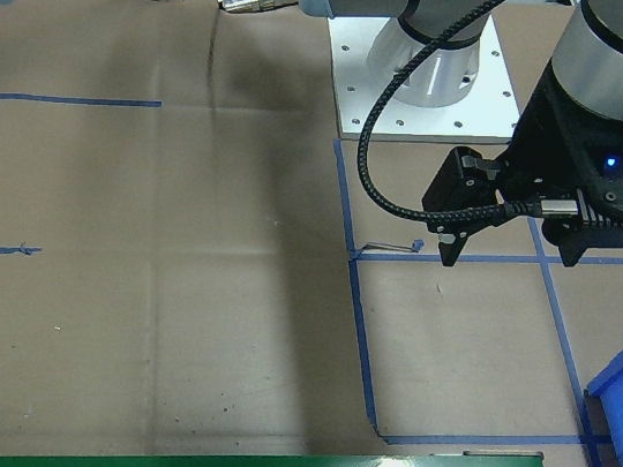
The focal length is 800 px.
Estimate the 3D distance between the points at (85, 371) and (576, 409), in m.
0.548
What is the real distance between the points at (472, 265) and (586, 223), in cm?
57.4
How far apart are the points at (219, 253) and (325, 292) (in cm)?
13.8
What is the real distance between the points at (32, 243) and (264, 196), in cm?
29.7
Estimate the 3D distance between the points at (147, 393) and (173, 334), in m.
0.079
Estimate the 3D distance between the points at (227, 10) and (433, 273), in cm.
50.2
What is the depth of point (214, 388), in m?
0.893
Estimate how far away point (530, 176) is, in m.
0.509
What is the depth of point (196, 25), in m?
1.153
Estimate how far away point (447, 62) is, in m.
1.050
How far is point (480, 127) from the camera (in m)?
1.090
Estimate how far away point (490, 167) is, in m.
0.510
